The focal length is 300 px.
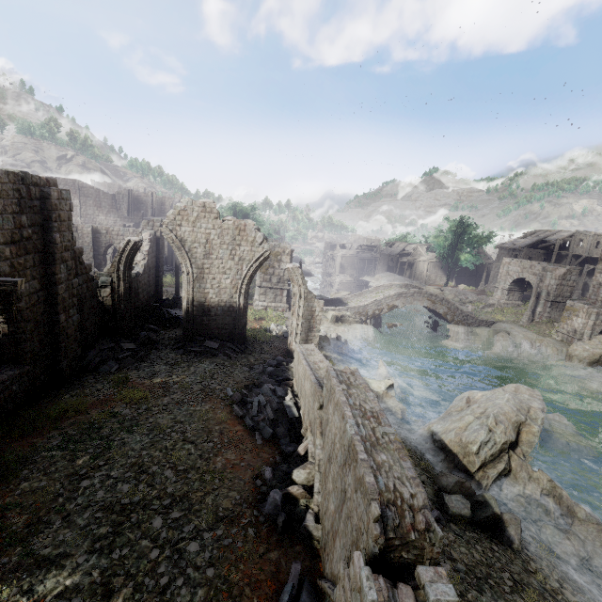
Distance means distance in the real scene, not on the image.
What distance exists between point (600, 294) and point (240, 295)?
33.4m

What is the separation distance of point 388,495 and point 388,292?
102 ft

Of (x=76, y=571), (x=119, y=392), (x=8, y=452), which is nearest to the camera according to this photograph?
(x=76, y=571)

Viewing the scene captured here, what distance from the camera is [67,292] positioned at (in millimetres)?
11164

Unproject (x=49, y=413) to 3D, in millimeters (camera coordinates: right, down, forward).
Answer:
(-7719, 3448, 9234)

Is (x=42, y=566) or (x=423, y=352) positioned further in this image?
(x=423, y=352)

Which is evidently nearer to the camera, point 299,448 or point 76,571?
point 76,571

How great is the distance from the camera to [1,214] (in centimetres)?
826

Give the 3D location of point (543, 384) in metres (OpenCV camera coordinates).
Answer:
(18.09, 6.22, 22.48)

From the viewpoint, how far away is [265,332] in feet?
66.0

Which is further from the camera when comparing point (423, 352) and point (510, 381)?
point (423, 352)

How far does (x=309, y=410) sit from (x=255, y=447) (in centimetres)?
192

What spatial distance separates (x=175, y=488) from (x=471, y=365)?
84.0 ft

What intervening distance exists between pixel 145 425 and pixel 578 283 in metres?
55.8

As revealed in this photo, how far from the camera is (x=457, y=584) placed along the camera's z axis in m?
5.82

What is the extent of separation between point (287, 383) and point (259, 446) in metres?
3.98

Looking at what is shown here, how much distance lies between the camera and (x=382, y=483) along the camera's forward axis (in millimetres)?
4164

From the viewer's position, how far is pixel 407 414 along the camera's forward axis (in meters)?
15.2

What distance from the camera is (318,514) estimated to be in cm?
635

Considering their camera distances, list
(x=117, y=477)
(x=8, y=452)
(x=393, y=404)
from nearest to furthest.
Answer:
1. (x=117, y=477)
2. (x=8, y=452)
3. (x=393, y=404)

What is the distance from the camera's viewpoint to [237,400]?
11.1 m

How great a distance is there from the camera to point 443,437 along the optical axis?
38.6ft

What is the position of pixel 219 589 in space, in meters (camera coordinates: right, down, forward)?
(-1.36, 4.82, 5.03)
